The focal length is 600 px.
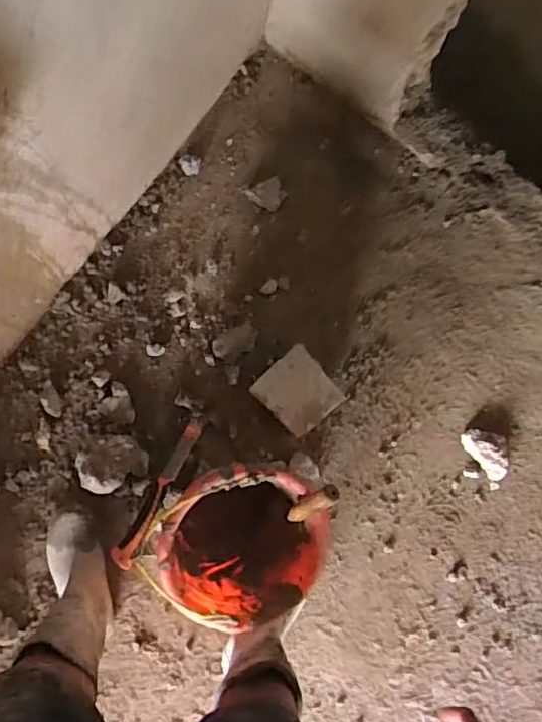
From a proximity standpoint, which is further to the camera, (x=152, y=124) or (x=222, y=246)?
(x=222, y=246)

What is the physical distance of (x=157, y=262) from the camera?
123.2 cm

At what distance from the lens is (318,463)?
1.234 meters

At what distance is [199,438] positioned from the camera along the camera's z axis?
1.187 metres

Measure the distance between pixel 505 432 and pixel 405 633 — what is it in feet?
1.555

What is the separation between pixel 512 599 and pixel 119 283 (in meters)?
1.052

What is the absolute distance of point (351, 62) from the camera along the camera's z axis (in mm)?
1183

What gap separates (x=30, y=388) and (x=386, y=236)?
0.798m

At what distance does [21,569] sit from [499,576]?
38.11 inches

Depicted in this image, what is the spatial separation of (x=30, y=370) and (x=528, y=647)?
117.1 cm

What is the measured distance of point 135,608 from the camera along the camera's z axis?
1165mm

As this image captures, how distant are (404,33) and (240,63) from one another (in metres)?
0.364

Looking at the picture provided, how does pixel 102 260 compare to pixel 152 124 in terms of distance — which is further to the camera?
pixel 102 260

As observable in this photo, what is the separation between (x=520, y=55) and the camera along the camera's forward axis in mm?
1881

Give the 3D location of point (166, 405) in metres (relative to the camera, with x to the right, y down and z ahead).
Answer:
(-0.207, 0.089, 1.189)

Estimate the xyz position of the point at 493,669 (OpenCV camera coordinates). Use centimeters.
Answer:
(46.3, 64.2, 122.4)

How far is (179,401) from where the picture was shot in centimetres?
119.4

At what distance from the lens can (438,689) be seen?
3.929ft

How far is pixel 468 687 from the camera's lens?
120.7 centimetres

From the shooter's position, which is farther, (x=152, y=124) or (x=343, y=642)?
(x=343, y=642)

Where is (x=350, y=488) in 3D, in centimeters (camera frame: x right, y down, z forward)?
(16.4, 26.3, 122.5)
